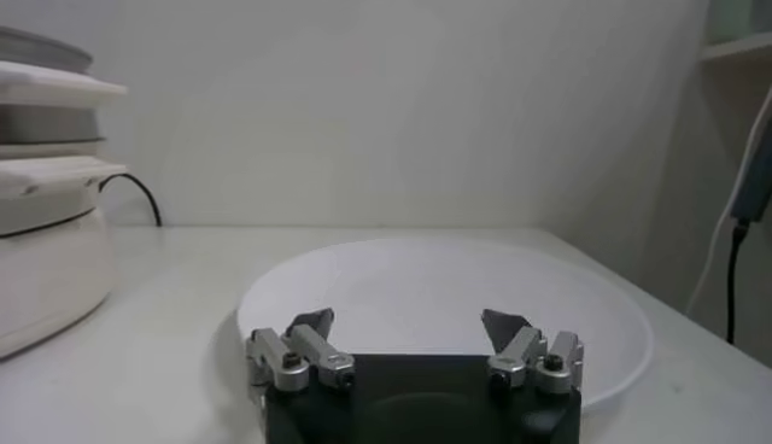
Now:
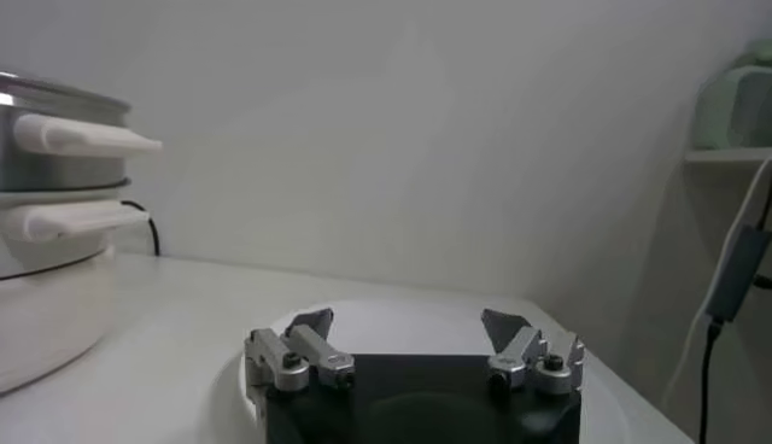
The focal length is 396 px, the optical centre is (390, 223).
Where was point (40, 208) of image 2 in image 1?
[4, 162]
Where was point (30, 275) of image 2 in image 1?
[10, 236]
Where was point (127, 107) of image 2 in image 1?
[89, 57]
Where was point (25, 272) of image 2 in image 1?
[5, 233]
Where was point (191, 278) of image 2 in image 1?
[194, 241]
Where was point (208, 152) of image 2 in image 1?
[192, 113]
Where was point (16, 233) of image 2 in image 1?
out of view
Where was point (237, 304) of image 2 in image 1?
[241, 259]
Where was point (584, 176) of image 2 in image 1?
[590, 89]
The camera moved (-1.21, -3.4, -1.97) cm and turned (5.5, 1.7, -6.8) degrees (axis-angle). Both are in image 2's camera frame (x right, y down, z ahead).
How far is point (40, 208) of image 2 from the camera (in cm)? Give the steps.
In image 1: (4, 162)
Lens distortion: small
With the camera's turn undone = (4, 162) rotated by (-5.5, -1.7, 6.8) degrees = (-5, 153)
Parallax in y = 153 - 208 = -55 px
Pixels from centre = 153 - 223 = -70 px
Depth = (focal length · move down - pixels from centre · move ahead) / parallax = (396 · (-3.4) - (-70) · (-1.97)) / (-55) = (-1346.4 - 137.9) / (-55) = -1484.3 / (-55) = 27.0 cm
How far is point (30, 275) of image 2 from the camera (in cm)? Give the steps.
In image 1: (10, 236)
Lens distortion: small
With the camera's turn undone = (10, 236) rotated by (-5.5, -1.7, 6.8) degrees = (-15, 228)
Parallax in y = 228 - 275 = -47 px
Pixels from centre = 228 - 223 = 5 px
Depth = (focal length · move down - pixels from centre · move ahead) / parallax = (396 · (-3.4) - 5 · (-1.97)) / (-47) = (-1346.4 - (-9.85)) / (-47) = -1336.55 / (-47) = 28.4 cm
